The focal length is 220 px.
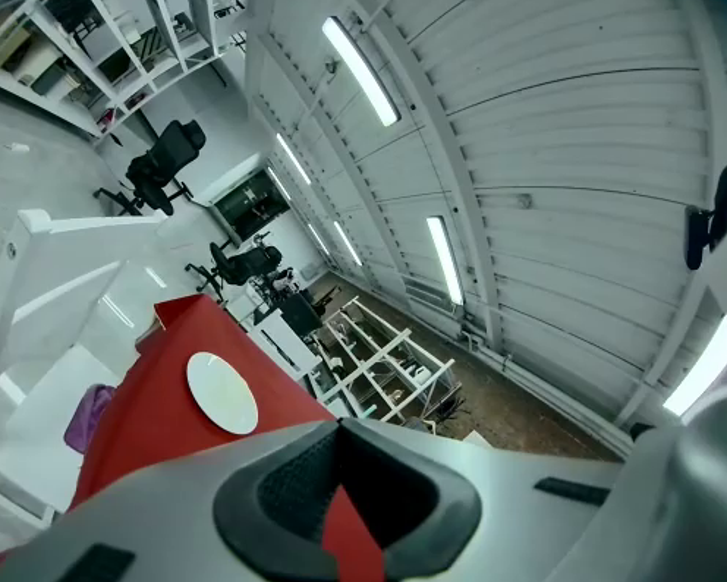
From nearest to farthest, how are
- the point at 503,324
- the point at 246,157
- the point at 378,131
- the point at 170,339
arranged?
the point at 170,339 → the point at 378,131 → the point at 503,324 → the point at 246,157

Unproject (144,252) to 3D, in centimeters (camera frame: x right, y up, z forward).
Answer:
(-194.4, 40.4, 144.4)

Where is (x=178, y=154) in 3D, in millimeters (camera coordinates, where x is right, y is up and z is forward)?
(-1644, 1324, 1485)

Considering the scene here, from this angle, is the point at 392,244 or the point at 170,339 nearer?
the point at 170,339

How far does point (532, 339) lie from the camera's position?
240.4 centimetres

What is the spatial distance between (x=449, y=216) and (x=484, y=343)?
1.822 m

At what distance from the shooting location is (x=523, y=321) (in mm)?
2366

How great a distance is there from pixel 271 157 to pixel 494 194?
13.295 ft

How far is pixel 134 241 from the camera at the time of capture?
0.881 ft

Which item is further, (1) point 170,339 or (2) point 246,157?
(2) point 246,157

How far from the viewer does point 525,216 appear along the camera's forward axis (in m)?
1.678

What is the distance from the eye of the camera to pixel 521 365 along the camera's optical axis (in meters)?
2.811

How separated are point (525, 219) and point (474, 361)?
2.163 m

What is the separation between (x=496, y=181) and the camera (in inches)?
66.98

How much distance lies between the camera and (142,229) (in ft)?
0.874

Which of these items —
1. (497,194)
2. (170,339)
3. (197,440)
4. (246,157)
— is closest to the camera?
(197,440)

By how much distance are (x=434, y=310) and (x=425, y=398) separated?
147.3 centimetres

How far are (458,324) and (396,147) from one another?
253.7cm

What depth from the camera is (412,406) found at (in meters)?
2.674

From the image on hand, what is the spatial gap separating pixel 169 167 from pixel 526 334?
13.997 ft

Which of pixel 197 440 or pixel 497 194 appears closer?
pixel 197 440

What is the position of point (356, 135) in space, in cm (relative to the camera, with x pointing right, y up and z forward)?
(-4.1, 208.1, 269.9)

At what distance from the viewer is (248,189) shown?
12.843ft
